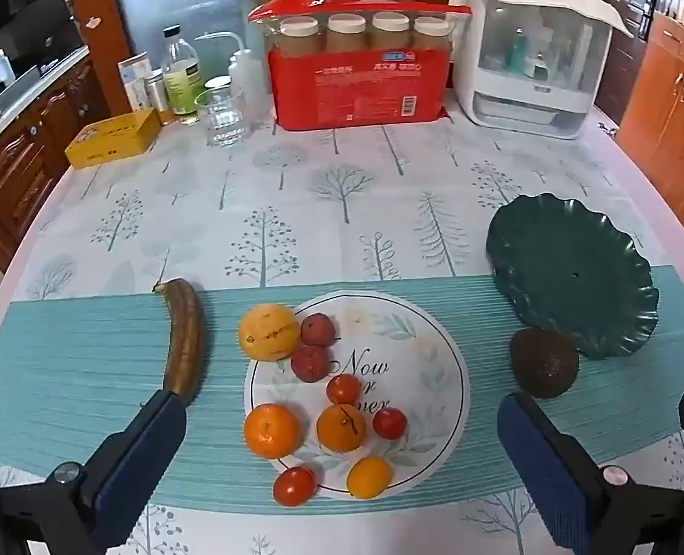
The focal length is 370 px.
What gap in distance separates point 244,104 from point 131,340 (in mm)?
412

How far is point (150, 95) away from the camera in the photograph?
0.59 meters

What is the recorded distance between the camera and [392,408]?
0.29 metres

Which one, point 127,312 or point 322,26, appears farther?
point 322,26

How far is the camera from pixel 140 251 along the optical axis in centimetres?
43.1

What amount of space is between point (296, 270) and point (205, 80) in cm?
48.2

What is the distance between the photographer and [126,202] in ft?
1.63

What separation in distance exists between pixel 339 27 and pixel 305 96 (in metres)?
0.12

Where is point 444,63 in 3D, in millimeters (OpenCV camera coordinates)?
(163, -342, 509)

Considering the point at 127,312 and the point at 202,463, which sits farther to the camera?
the point at 127,312

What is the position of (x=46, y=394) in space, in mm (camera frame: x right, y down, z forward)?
(-331, 129, 306)

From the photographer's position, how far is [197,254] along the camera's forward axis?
1.391 ft

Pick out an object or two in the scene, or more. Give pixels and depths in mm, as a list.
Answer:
- yellow-orange citrus [268, 331]: 303 mm
- table [613, 169]: 536 mm
- teal runner [85, 363]: 332 mm
- small yellow-orange fruit [368, 477]: 250 mm

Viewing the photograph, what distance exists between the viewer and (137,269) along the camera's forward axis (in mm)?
412

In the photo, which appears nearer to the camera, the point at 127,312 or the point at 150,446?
the point at 150,446

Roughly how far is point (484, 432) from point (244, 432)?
204 mm

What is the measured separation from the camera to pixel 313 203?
470mm

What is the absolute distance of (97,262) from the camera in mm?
422
